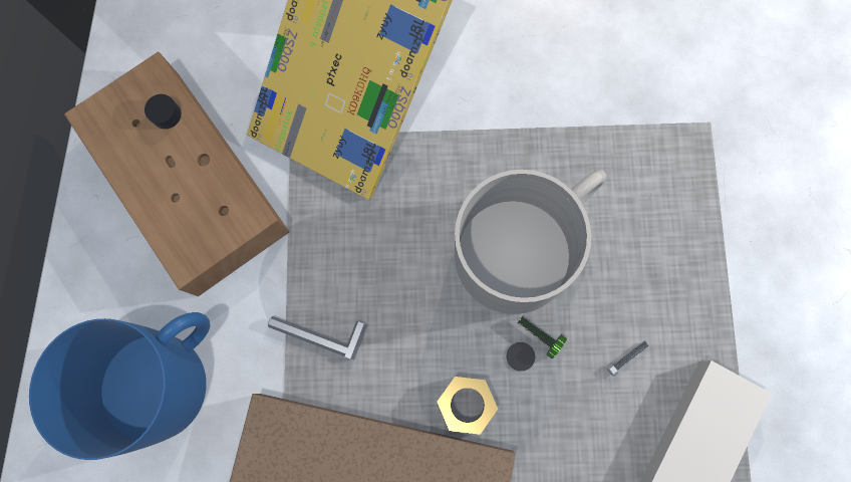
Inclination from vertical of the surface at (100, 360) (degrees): 5
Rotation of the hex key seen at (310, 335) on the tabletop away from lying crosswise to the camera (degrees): 21
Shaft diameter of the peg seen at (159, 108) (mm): 23
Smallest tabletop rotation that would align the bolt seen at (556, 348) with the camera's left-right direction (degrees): 38
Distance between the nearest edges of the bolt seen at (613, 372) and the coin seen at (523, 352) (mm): 53
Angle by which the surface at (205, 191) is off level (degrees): 0
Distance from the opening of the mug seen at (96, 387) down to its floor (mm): 84
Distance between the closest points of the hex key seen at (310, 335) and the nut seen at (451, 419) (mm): 70
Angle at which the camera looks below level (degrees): 78
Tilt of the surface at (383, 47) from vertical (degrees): 56
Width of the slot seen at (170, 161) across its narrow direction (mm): 6
